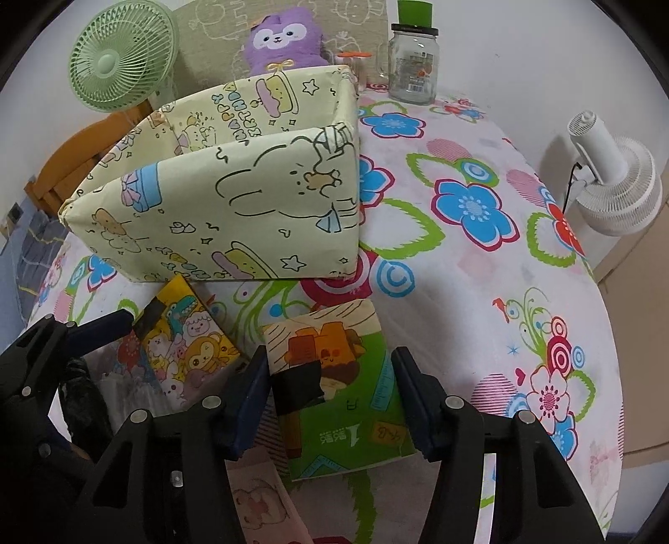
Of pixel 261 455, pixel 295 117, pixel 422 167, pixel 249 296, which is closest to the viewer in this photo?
pixel 261 455

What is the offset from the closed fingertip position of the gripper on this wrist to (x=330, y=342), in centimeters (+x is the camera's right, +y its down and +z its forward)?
(-0.2, -1.4, -2.4)

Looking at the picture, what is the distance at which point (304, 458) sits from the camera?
8.4cm

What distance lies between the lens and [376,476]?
3.96 inches

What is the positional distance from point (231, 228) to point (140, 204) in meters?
0.05

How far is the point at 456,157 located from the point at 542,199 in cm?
10.5

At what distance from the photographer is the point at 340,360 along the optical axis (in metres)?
0.10

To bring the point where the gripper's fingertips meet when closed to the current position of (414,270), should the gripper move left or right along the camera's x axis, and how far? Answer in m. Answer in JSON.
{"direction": "right", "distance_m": 0.051}

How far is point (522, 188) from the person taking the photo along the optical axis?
0.20 meters

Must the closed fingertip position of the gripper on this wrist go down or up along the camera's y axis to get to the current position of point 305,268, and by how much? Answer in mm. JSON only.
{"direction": "up", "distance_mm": 47}

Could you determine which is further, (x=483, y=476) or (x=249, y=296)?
(x=249, y=296)

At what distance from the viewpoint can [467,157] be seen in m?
0.23

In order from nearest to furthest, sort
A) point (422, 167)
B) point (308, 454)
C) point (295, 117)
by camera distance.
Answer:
point (308, 454)
point (295, 117)
point (422, 167)

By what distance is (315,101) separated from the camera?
0.18 meters

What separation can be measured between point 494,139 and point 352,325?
33.4cm

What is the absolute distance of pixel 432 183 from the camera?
204mm

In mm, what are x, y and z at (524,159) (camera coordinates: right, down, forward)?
(247, -163, 232)

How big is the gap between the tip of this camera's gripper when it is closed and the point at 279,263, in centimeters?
5.9

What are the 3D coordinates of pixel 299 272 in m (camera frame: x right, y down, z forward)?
(-0.019, -0.008, 0.146)

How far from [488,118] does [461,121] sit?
7.9 centimetres

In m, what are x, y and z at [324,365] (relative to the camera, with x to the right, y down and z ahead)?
(-0.003, 0.032, 0.101)

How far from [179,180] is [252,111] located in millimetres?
150

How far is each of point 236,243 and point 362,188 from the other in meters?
0.12

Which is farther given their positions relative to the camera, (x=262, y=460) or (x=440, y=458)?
(x=262, y=460)

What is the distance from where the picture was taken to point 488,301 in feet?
0.47

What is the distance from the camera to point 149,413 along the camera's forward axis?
62 mm

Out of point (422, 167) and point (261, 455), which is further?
point (422, 167)
